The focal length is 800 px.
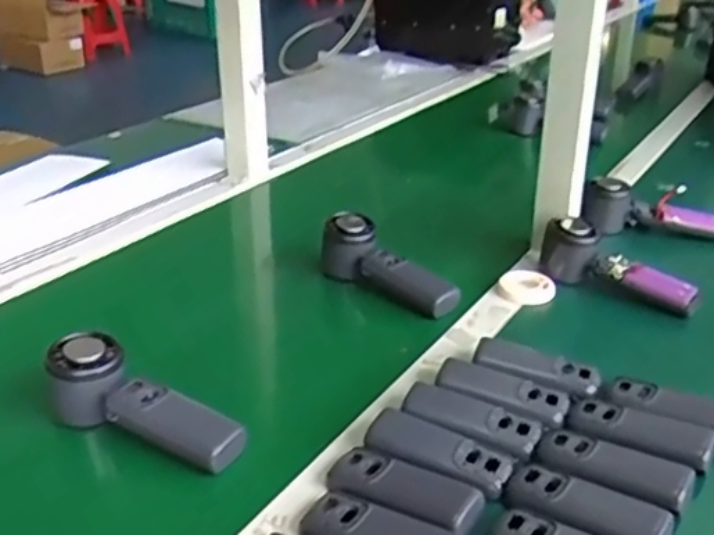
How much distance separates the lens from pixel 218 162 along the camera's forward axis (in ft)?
3.56

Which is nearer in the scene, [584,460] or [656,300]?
[584,460]

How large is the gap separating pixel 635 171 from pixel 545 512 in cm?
93.6

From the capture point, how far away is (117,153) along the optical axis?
117.9 cm

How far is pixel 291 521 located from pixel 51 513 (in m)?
0.49

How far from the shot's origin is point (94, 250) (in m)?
0.90

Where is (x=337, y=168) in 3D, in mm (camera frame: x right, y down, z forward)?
(-42, -215, 1728)

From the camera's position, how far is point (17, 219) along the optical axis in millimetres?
995

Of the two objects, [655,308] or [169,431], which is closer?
[169,431]

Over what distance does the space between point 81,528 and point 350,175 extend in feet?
3.28

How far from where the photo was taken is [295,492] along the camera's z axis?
0.54 meters

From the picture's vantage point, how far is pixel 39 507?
35.08 inches

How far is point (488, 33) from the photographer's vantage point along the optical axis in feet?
5.49

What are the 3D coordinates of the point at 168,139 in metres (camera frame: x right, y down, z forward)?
(-0.283, -0.193, 1.205)

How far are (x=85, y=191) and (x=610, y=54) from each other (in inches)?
82.10

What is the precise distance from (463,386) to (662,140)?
2.687ft

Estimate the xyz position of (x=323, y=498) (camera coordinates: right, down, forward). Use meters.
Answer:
(-0.022, 0.152, 0.525)

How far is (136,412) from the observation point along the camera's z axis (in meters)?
0.58

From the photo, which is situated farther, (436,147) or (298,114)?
(436,147)

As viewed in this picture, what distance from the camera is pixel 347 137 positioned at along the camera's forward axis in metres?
1.36

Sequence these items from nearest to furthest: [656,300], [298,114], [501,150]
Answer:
[656,300] → [298,114] → [501,150]

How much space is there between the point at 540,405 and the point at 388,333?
0.755 feet

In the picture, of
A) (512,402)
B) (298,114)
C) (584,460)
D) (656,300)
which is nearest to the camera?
(584,460)
